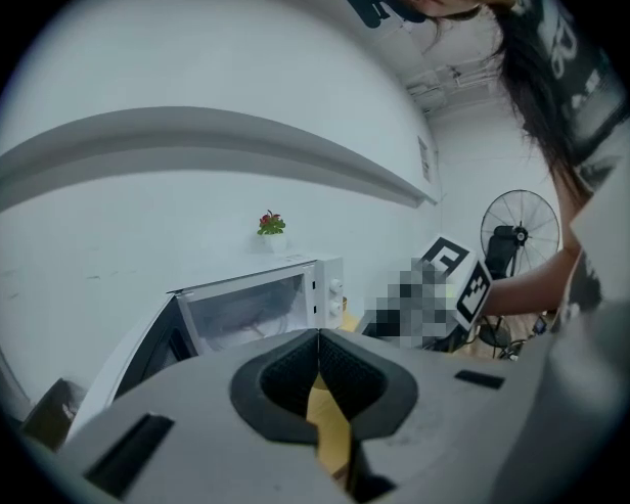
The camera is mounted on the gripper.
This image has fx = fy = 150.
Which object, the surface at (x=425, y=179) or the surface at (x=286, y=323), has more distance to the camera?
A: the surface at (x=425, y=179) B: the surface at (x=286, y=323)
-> A
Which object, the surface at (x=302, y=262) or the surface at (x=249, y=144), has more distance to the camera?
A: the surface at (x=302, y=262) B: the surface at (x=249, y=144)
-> B
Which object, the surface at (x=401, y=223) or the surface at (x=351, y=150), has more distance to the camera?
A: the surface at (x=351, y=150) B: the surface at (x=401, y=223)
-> B
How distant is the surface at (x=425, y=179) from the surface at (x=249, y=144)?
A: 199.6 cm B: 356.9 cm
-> A
